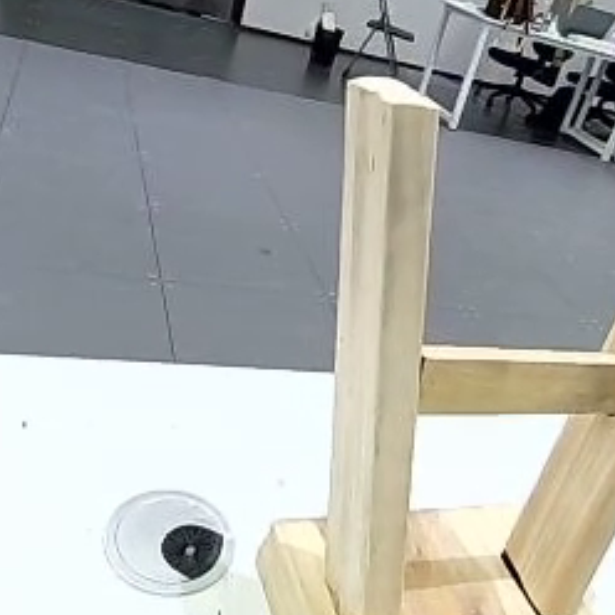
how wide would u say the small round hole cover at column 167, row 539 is Around 5 centimetres, I'd say.
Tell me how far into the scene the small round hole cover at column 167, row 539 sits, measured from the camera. It's 33 centimetres away.
